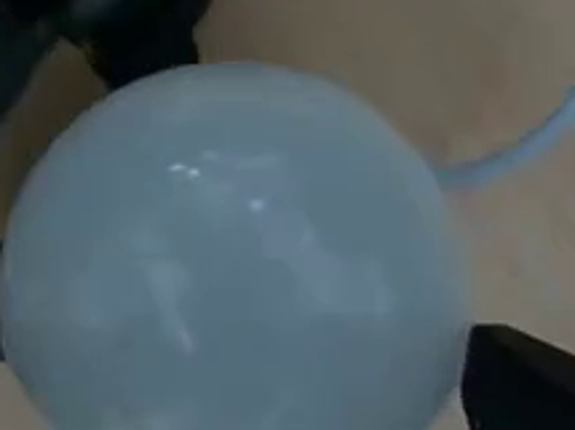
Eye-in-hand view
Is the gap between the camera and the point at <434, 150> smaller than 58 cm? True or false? true
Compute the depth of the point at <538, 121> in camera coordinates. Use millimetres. 239 mm
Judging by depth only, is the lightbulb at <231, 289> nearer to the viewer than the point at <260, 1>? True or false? true
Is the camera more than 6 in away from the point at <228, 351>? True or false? false
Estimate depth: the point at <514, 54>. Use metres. 0.236 m
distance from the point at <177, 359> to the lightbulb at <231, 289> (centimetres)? 1.0 cm
